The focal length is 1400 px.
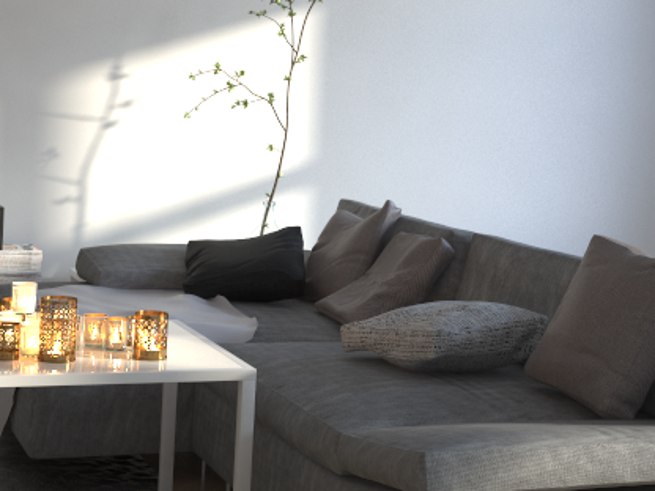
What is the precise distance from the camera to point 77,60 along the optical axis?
5.42 m

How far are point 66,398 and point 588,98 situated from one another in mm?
3229

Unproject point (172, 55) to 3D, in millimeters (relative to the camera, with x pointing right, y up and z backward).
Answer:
(-623, 761, -5559)

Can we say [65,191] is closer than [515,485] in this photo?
No

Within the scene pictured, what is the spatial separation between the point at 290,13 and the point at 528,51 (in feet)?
4.43

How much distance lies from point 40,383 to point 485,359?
45.3 inches

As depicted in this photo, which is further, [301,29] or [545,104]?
[545,104]

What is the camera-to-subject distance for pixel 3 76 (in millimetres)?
5326

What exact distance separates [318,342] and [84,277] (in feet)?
3.71

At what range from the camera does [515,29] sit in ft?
20.0

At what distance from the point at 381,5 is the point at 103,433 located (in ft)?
8.51

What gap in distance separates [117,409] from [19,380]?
975 millimetres

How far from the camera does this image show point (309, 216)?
585cm

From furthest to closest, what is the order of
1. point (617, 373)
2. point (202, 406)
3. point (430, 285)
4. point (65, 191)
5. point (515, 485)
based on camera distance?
1. point (65, 191)
2. point (430, 285)
3. point (202, 406)
4. point (617, 373)
5. point (515, 485)

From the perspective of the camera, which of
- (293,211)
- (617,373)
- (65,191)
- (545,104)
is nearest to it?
(617,373)

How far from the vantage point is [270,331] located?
4.22m

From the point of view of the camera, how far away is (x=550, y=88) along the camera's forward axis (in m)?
6.21

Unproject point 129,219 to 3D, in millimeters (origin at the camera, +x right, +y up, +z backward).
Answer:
(-788, 106, -5577)

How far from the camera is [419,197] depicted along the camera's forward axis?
6.03 metres

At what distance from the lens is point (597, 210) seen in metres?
6.37

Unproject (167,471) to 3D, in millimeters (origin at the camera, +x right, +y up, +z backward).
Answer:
(-432, -607, -3834)

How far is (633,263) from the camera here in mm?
3259

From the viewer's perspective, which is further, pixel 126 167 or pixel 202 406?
pixel 126 167
